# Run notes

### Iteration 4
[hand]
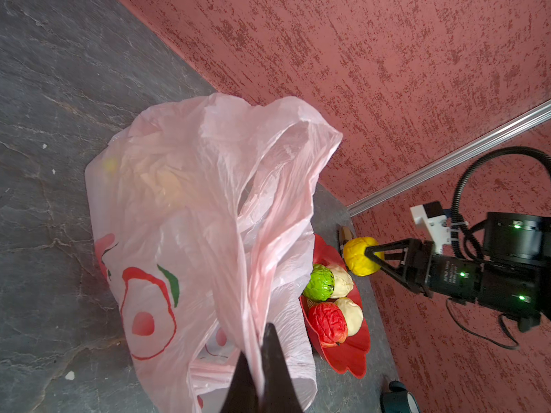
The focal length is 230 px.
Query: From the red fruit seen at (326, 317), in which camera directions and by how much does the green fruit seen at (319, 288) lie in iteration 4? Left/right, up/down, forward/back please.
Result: Left: 0.6 centimeters, up: 4.0 centimeters and forward: 2.5 centimeters
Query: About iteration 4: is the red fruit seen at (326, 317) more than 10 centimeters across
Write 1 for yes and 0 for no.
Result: 0

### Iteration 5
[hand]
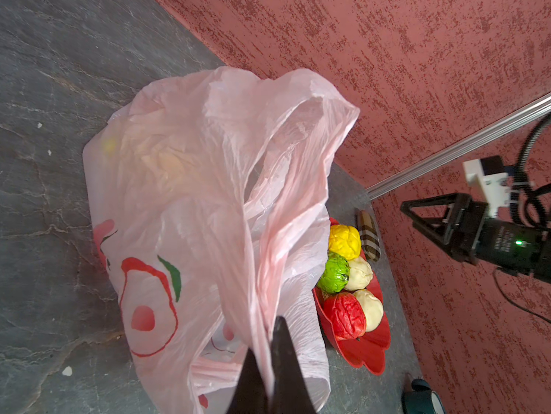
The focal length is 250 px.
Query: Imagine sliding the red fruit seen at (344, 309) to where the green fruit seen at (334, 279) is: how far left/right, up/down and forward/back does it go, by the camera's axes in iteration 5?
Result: Left: 1.0 centimeters, up: 3.8 centimeters and forward: 2.7 centimeters
